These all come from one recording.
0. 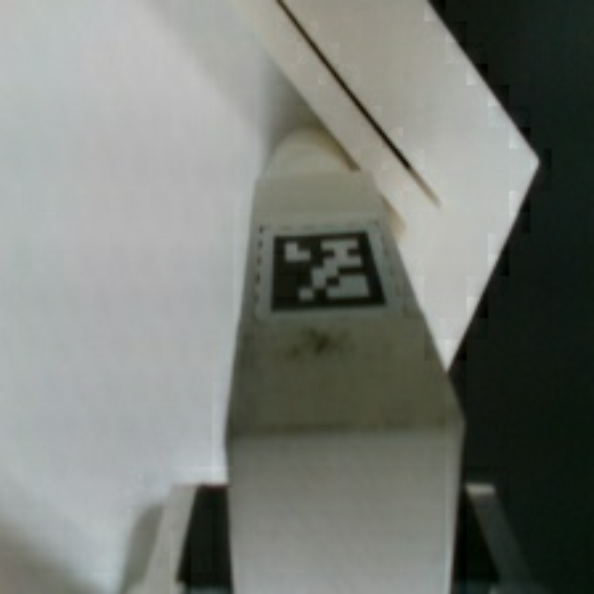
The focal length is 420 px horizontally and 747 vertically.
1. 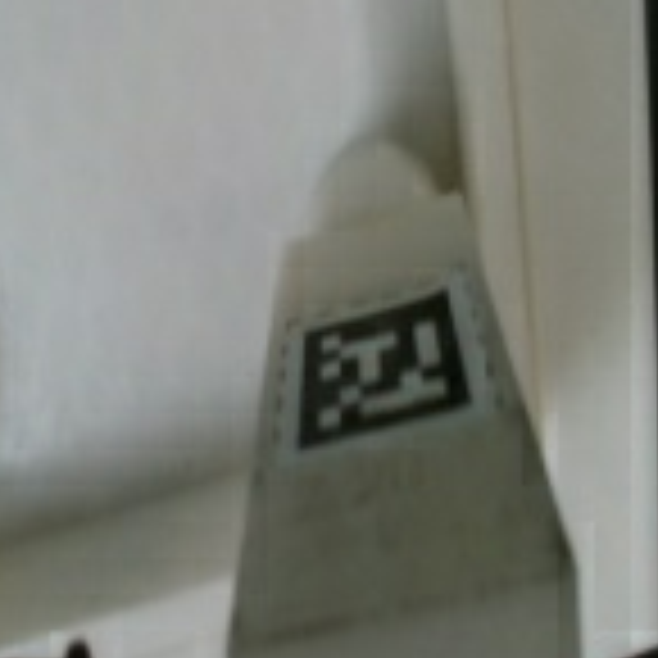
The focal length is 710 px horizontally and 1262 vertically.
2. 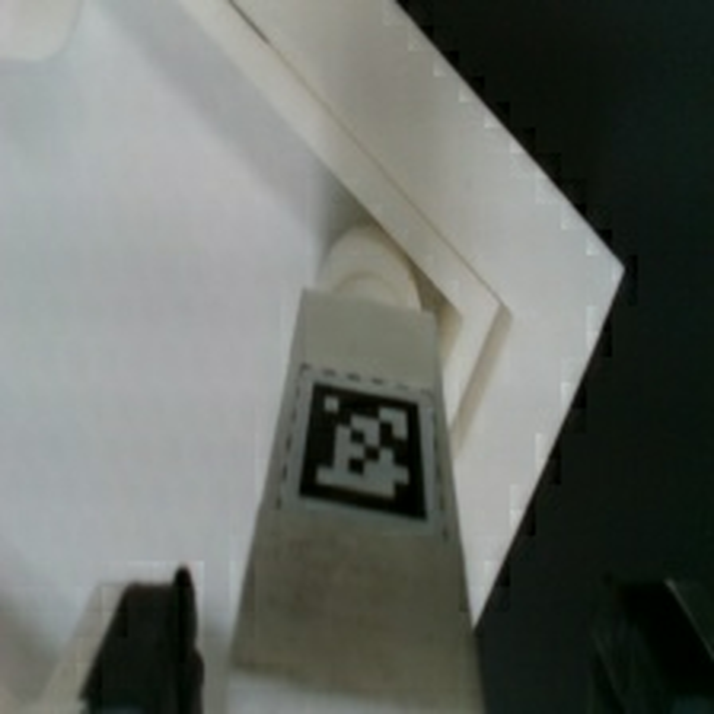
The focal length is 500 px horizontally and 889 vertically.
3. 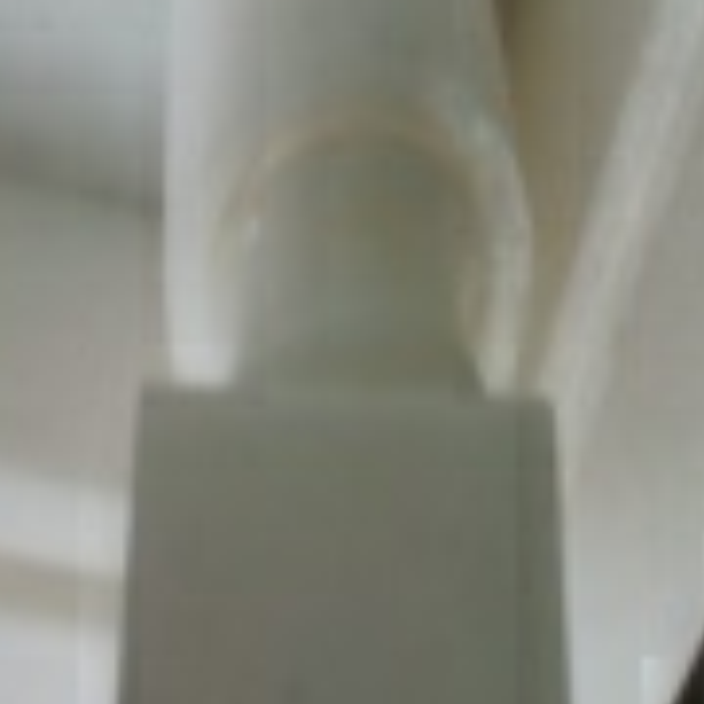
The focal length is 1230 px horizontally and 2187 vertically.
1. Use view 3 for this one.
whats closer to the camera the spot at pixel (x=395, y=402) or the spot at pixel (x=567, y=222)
the spot at pixel (x=395, y=402)
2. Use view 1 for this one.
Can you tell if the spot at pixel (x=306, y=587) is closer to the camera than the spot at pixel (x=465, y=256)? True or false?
true
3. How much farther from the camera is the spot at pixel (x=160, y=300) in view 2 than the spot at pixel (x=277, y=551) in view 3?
2.8 in
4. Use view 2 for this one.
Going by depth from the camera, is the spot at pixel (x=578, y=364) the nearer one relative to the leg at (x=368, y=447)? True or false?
false
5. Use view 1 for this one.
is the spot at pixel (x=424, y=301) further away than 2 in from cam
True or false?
true
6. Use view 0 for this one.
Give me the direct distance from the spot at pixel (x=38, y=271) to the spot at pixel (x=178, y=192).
about 1.9 in
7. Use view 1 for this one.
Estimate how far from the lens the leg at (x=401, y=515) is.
about 2.7 in
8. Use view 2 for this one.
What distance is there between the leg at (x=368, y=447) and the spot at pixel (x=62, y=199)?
about 4.7 in
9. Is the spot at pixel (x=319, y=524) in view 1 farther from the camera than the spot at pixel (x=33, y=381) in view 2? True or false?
false
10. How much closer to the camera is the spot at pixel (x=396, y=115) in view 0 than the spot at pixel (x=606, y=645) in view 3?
1.0 in
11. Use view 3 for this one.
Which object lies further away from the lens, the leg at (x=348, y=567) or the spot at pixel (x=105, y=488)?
the spot at pixel (x=105, y=488)
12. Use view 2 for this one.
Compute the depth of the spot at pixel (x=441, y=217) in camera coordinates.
about 5.0 in
